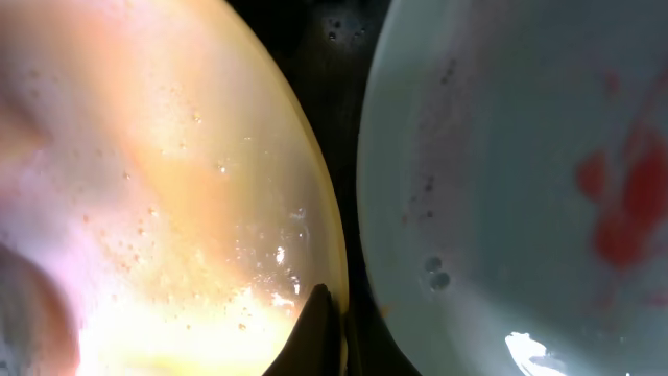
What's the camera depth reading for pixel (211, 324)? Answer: around 11 centimetres
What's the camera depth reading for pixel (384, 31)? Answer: around 9 centimetres
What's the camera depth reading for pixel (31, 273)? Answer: around 12 centimetres
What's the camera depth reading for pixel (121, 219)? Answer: around 11 centimetres
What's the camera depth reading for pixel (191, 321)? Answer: around 11 centimetres
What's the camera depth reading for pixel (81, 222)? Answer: around 12 centimetres
